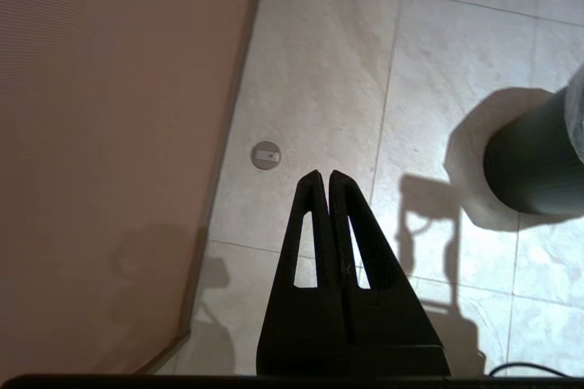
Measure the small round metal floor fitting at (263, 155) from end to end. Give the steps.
Real size ≈ 5.9 cm
Endpoints: (251, 155), (280, 155)
Size in the image = 280 - 251 = 29 px
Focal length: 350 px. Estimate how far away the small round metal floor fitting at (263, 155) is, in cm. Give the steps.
Depth = focal length · real size / size in the image = 350 · 5.9 / 29 = 71.2 cm
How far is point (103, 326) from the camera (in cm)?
34.3
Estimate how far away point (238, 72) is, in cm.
70.3
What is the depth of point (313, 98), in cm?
72.4
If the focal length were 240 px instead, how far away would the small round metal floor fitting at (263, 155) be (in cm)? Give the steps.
Depth = focal length · real size / size in the image = 240 · 5.9 / 29 = 48.8 cm
